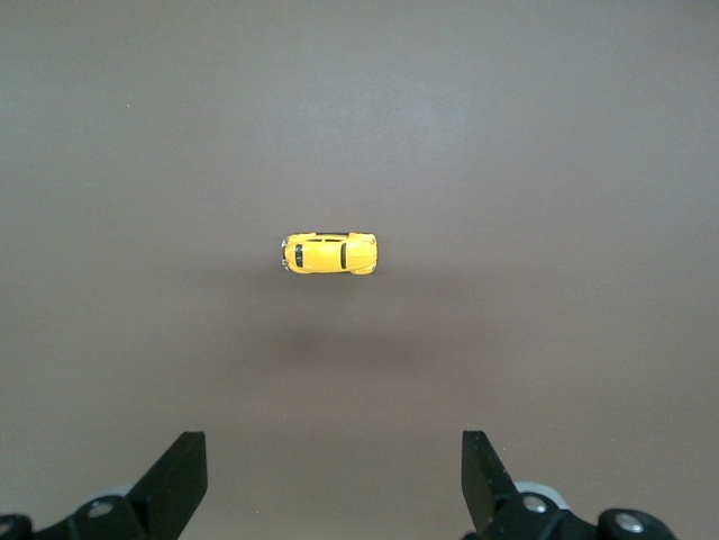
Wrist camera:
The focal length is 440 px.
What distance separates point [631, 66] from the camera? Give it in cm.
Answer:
46.9 cm.
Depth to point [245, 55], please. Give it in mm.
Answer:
471 mm.
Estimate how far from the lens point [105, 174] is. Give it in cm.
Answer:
50.0 cm.
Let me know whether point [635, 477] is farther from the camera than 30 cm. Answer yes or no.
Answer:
Yes.
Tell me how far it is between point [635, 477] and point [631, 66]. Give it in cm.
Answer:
51.1 cm.
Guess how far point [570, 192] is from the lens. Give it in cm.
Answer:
49.8 cm.
